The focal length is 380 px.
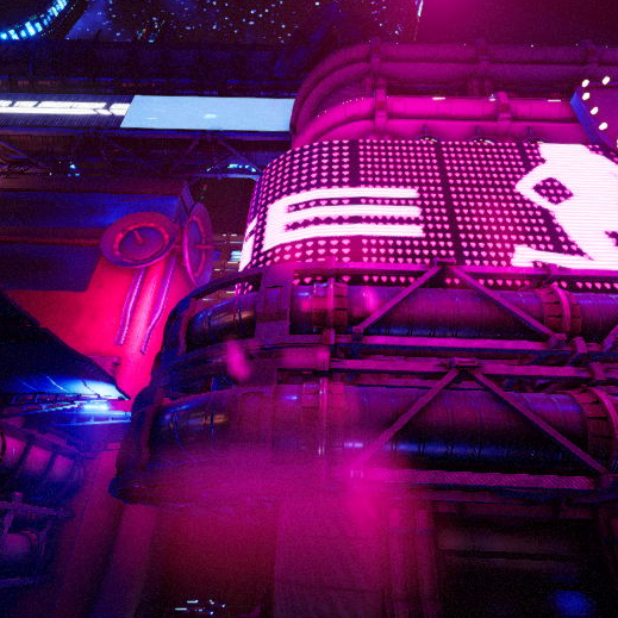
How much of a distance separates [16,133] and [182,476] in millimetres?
31213

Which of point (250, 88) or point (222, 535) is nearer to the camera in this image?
point (222, 535)

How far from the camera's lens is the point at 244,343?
806 centimetres

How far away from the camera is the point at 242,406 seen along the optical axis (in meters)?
6.81

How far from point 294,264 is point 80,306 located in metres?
17.2

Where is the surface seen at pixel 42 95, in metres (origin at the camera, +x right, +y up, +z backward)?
(-19.57, 15.58, -29.01)

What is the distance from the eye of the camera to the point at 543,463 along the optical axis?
6669 millimetres

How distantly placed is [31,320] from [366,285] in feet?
24.5

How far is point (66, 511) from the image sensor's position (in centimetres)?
1488

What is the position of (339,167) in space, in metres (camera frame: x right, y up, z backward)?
(1.04, 4.69, -12.93)

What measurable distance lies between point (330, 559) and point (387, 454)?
3.96 meters

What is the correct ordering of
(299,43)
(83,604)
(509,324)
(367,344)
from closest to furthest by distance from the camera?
(367,344) < (509,324) < (83,604) < (299,43)

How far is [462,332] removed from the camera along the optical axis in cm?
829

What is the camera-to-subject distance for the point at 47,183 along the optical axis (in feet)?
87.8

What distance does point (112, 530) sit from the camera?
17616 mm

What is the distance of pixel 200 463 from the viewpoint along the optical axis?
904 cm

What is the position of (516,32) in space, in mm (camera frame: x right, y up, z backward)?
(23952, 31748, -45250)

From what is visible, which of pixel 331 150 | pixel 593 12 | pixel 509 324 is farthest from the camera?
pixel 593 12

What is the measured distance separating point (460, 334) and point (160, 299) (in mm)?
18133

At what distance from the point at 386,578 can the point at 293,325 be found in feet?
19.3

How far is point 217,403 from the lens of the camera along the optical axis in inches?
286

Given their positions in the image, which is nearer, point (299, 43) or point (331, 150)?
point (331, 150)

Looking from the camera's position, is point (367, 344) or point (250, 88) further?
point (250, 88)
